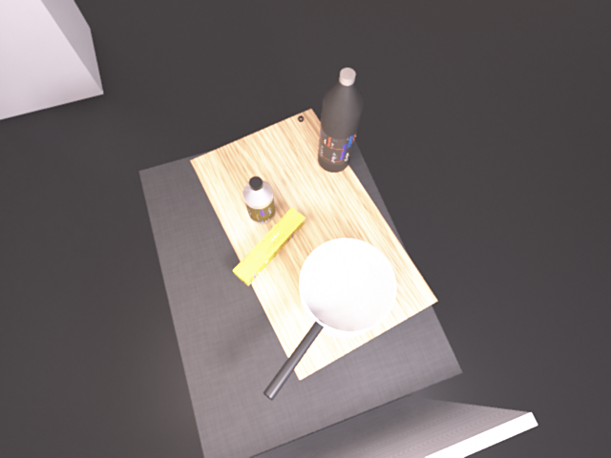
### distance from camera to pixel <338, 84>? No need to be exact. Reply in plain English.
Roughly 79cm.

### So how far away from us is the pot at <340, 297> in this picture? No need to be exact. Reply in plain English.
About 91cm.

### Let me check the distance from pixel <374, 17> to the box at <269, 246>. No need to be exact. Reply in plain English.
Roughly 174cm in a straight line.

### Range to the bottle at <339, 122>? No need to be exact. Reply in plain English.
Close to 84cm.

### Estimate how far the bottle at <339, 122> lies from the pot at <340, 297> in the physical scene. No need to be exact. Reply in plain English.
Around 39cm.

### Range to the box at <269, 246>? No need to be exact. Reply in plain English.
Maybe 92cm.

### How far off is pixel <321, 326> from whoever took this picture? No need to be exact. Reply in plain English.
About 78cm.

